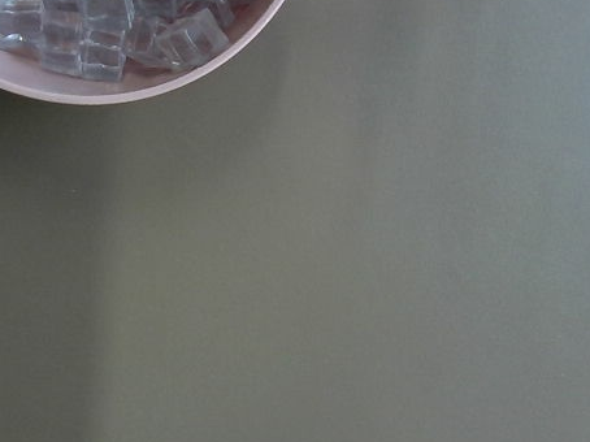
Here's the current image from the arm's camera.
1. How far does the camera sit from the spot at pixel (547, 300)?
Around 38.4 cm.
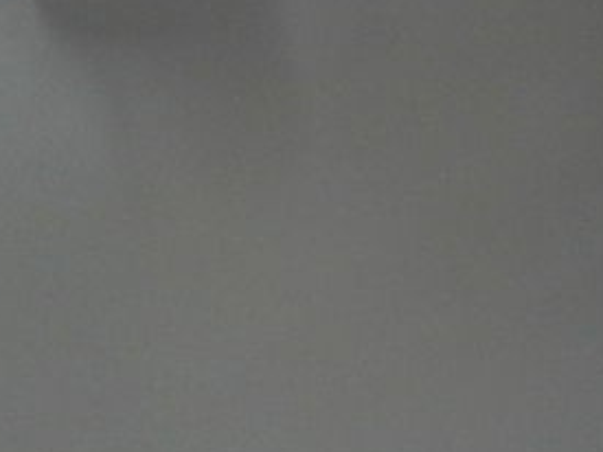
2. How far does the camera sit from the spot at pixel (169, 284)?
Around 46.9 cm.
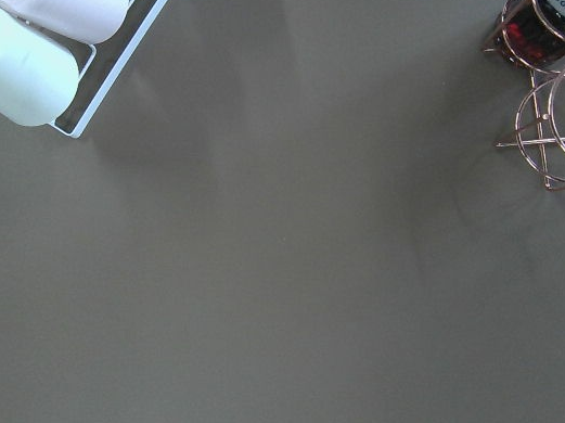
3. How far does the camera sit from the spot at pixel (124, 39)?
Around 48.6 cm.
